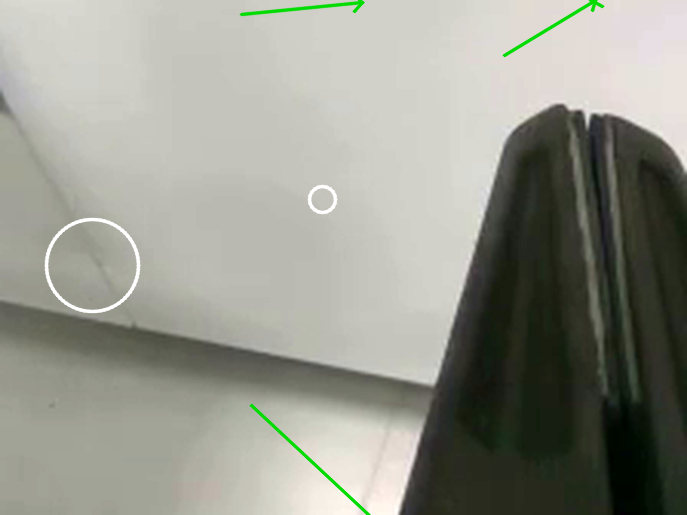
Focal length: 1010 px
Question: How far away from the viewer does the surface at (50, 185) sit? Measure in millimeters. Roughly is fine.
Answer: 666

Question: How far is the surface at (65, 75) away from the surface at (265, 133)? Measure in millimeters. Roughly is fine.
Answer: 108

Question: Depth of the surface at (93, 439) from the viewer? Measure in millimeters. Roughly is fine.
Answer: 842

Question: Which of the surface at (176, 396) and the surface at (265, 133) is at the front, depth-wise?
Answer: surface at (265, 133)

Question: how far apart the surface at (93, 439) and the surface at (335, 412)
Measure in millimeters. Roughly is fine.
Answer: 188

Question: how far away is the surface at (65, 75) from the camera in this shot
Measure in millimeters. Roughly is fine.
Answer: 560

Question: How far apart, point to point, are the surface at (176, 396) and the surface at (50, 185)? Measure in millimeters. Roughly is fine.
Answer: 246

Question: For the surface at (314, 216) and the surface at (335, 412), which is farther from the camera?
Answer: surface at (335, 412)

